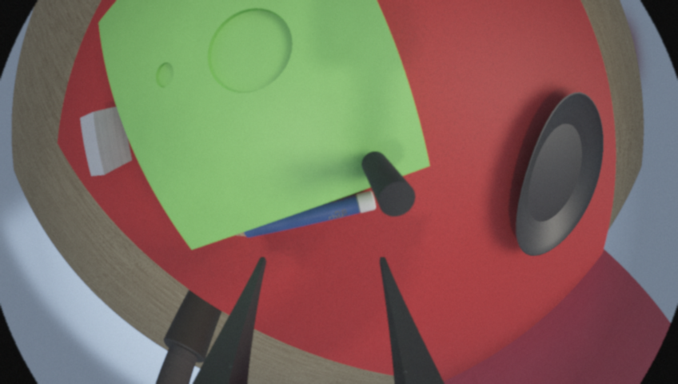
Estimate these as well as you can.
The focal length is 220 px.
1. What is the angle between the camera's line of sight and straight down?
25 degrees.
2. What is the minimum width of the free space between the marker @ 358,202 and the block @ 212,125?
6 mm.
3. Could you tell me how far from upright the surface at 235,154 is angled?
90 degrees.
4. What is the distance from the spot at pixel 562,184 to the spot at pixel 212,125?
349 mm.
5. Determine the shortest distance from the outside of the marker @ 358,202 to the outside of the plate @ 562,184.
133 mm.
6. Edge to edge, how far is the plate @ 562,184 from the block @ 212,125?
107 mm.
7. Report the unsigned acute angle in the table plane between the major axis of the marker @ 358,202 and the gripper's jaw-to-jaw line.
13 degrees.
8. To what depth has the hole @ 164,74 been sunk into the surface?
3 mm.
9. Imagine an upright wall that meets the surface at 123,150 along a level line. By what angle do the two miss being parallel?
0 degrees.
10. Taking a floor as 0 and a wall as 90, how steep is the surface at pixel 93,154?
0 degrees.
